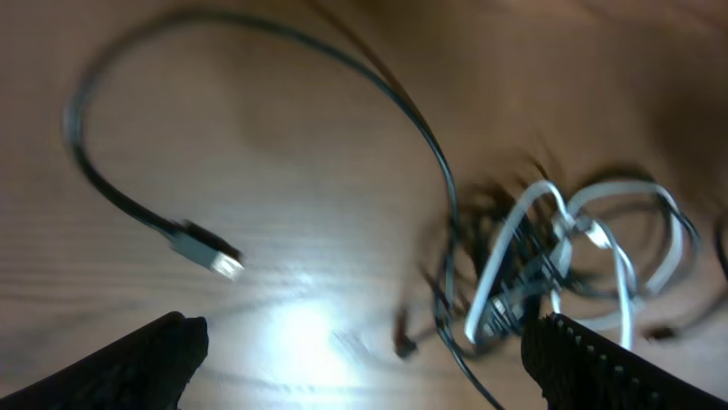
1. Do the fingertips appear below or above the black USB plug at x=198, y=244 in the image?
below
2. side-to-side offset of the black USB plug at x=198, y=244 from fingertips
9.7 cm left
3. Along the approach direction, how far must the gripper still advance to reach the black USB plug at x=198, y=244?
roughly 11.2 cm
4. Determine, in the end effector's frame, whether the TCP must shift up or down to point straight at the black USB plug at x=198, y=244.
down
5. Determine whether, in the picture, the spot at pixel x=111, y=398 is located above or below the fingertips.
below
